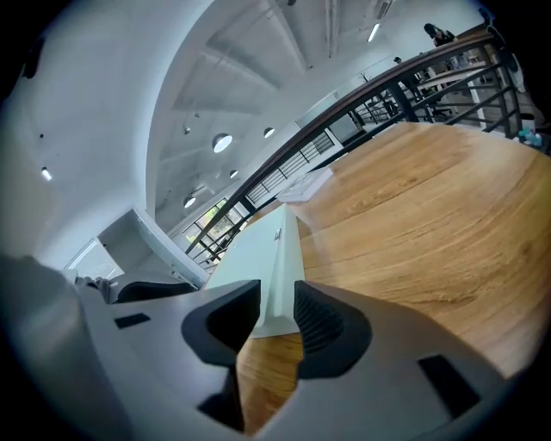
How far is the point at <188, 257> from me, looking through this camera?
Around 2.20 m.
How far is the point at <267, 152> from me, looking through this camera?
Around 6.87 m.
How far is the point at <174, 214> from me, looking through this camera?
Around 4.60 m.
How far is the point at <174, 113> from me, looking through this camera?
Around 2.10 m.
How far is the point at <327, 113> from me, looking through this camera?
Around 0.55 m.
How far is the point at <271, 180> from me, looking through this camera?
Around 7.54 m.
